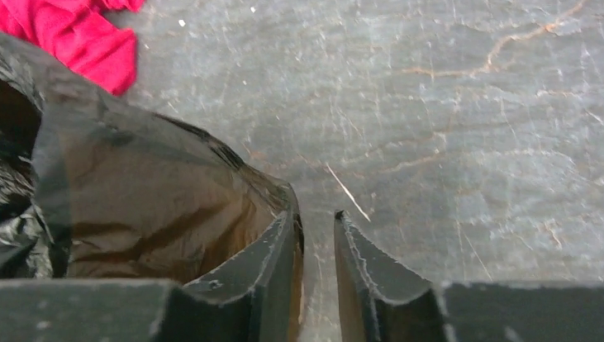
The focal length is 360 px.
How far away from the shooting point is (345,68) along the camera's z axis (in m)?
0.367

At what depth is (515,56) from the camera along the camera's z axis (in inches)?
12.48

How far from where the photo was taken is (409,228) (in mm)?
305

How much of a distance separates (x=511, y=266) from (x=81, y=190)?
0.293 metres

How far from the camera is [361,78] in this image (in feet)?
1.177

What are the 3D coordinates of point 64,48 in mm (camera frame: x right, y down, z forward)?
(-288, -149, 445)

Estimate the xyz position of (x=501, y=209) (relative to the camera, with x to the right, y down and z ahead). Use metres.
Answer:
(0.165, 0.032, 0.286)

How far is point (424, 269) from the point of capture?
0.084 meters

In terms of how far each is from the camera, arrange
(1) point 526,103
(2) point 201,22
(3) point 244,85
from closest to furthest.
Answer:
(1) point 526,103 < (3) point 244,85 < (2) point 201,22

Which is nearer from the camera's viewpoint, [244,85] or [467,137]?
[467,137]

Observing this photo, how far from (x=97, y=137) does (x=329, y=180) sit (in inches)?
9.64

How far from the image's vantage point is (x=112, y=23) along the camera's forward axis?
490 mm

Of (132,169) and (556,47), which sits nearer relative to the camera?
(132,169)

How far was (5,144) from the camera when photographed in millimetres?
204

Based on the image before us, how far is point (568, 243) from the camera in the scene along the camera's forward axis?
10.43 inches

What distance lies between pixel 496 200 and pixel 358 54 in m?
0.194

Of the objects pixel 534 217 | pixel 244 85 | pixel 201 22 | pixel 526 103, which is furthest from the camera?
pixel 201 22

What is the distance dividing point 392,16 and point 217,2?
218 millimetres

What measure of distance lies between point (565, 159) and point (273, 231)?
0.276 m

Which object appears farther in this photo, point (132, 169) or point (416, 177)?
point (416, 177)

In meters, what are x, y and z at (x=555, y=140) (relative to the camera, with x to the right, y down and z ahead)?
(0.212, -0.025, 0.287)

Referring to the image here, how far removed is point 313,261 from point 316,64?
0.202 metres

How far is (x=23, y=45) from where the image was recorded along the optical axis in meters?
0.130
